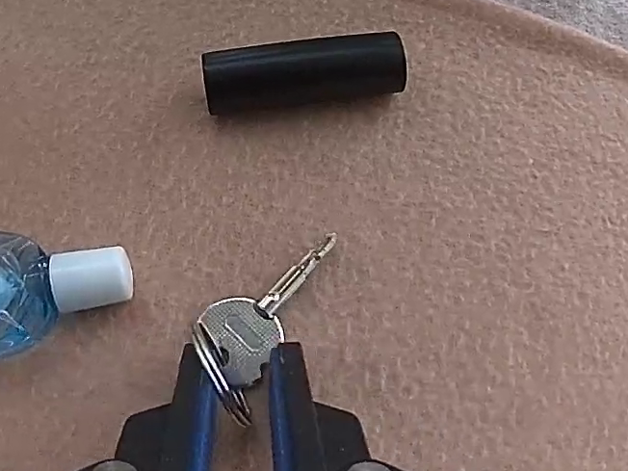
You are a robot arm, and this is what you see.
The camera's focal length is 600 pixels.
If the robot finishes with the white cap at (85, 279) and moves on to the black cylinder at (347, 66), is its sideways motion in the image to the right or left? Right.
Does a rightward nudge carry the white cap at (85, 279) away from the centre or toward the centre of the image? Toward the centre.
